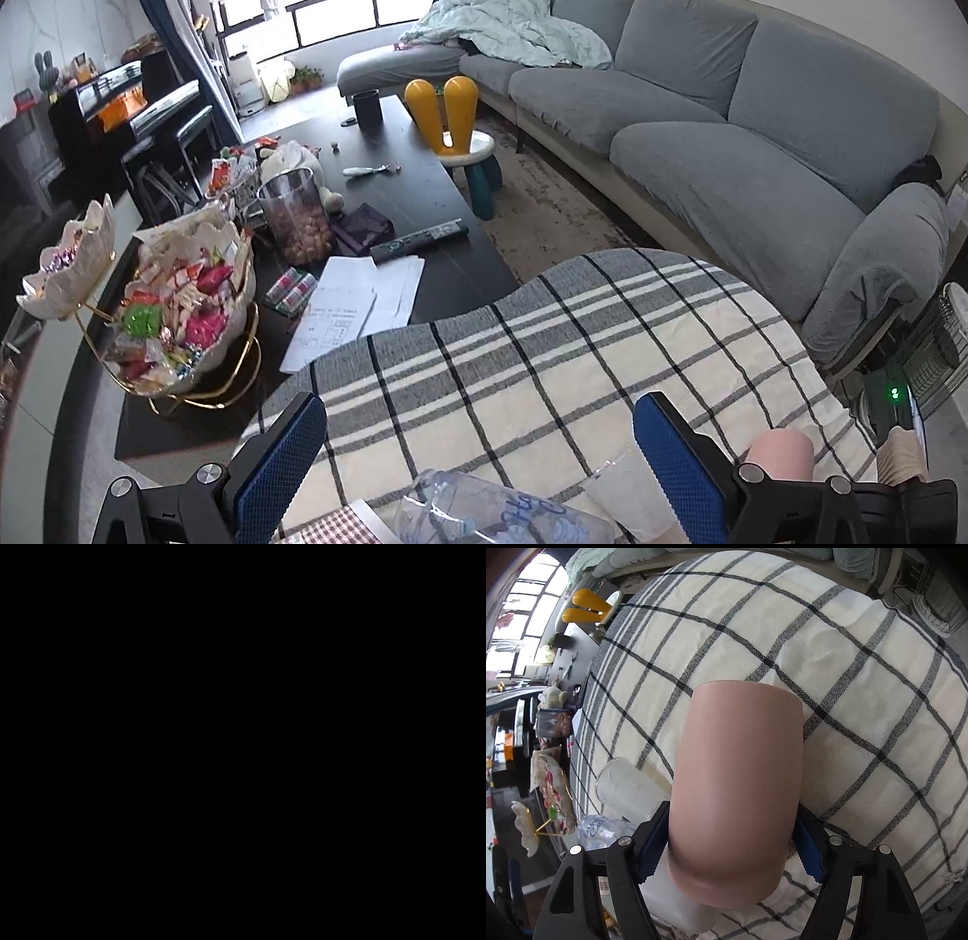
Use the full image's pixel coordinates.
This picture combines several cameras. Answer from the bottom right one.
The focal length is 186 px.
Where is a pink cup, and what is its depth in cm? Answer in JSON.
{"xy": [738, 789], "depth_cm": 7.3}
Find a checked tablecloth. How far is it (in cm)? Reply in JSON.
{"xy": [862, 668], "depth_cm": 9.1}
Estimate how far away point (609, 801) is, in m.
0.143
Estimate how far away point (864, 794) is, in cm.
9.9
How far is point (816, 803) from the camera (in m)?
0.114
